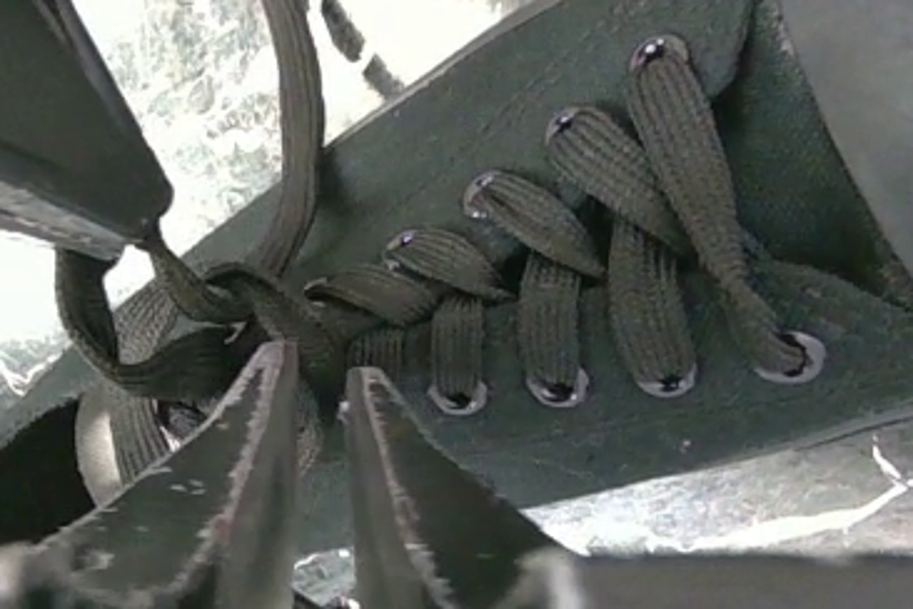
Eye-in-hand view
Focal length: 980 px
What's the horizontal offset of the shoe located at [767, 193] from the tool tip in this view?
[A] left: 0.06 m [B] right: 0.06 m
[B]
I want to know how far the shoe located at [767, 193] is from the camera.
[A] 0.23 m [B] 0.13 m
[B]
